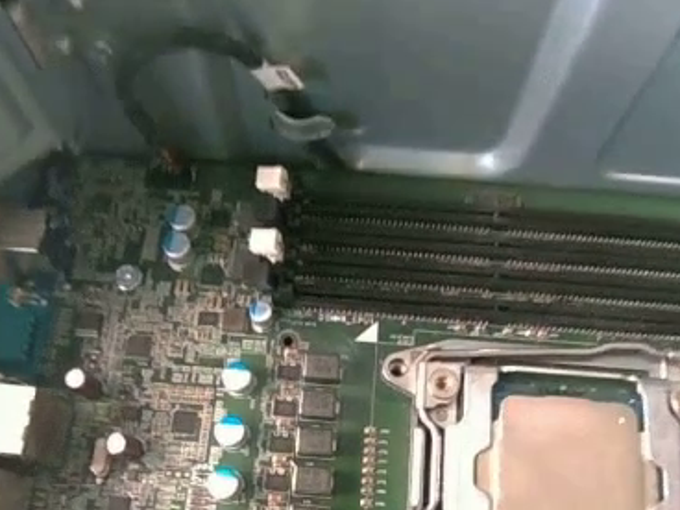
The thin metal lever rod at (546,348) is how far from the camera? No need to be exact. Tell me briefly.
From the lens, the thin metal lever rod at (546,348) is about 21 cm away.
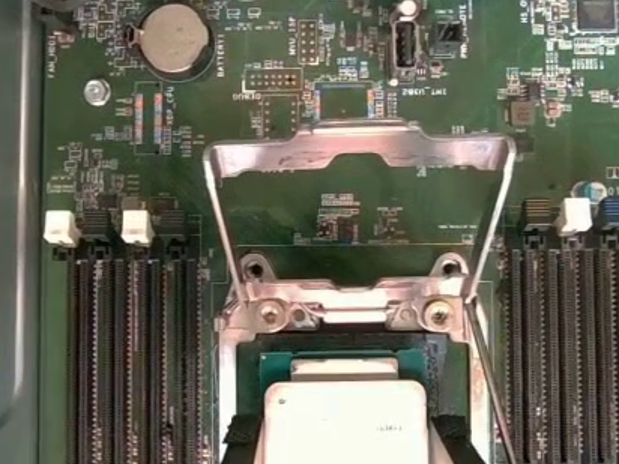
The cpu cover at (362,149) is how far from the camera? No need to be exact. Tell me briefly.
From the lens, the cpu cover at (362,149) is about 17 cm away.
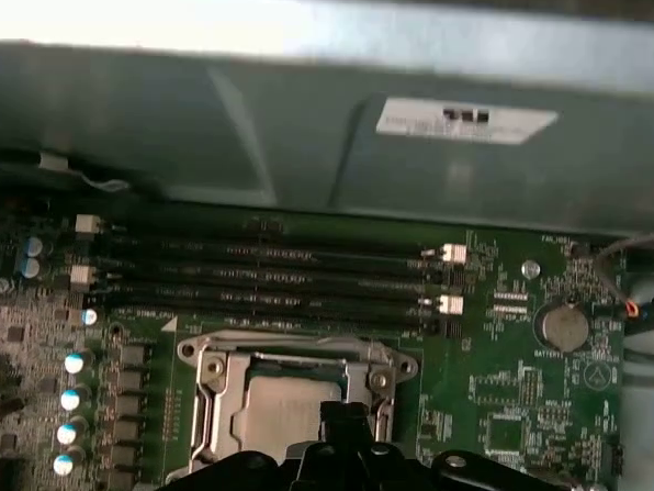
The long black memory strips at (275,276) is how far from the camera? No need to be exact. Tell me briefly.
From the lens, the long black memory strips at (275,276) is about 19 cm away.
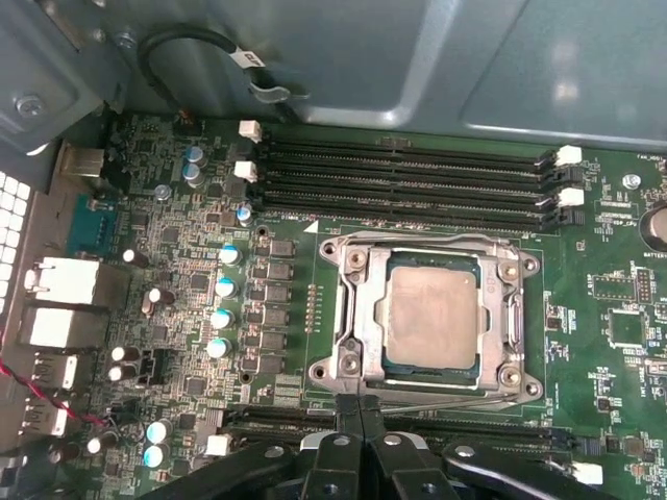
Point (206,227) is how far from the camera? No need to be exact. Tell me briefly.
From the lens, point (206,227) is about 19 cm away.
